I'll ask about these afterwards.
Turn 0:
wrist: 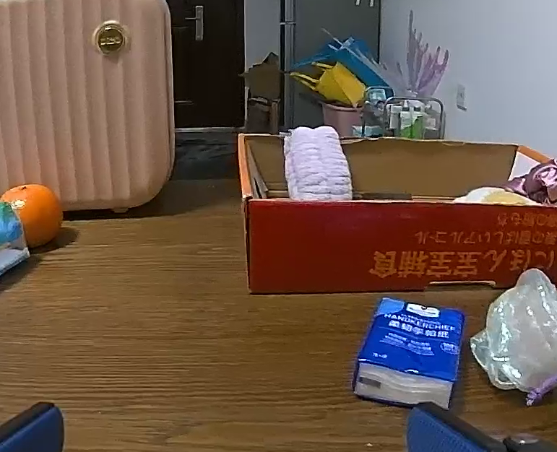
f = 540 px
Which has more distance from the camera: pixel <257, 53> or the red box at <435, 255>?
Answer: Farther: pixel <257, 53>
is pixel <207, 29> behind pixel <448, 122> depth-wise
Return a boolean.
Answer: true
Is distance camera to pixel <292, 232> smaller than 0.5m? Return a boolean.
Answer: true
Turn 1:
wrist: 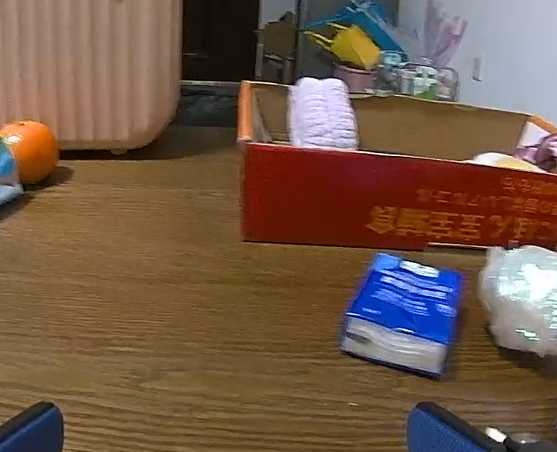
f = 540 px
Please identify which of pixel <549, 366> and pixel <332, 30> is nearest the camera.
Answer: I'd say pixel <549, 366>.
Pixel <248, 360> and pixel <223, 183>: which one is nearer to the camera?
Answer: Pixel <248, 360> is closer to the camera.
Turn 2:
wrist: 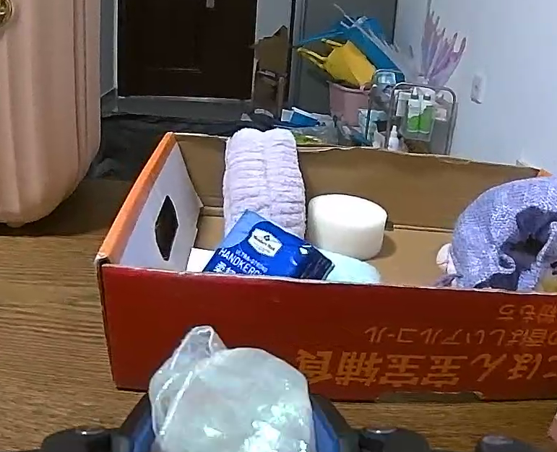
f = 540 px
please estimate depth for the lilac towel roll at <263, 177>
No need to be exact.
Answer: Estimated at 0.4m.
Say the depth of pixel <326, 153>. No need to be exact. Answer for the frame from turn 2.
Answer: It's roughly 0.4m from the lens.
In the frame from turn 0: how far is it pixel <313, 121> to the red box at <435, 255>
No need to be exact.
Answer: approx 2.8m
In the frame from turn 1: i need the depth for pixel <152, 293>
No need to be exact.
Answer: It's about 0.3m away.
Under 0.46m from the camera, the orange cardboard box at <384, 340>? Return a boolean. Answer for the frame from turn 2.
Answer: true
